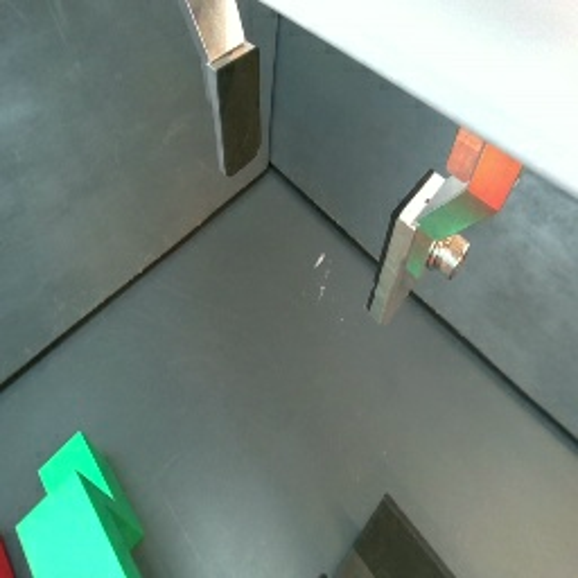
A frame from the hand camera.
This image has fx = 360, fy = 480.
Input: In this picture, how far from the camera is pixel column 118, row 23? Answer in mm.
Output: 333
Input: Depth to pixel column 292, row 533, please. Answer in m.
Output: 0.259
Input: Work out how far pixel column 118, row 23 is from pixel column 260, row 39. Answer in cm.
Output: 15.5
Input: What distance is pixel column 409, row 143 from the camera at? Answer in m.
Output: 0.319
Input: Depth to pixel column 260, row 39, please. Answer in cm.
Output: 41.0
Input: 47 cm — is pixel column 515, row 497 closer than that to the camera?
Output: yep
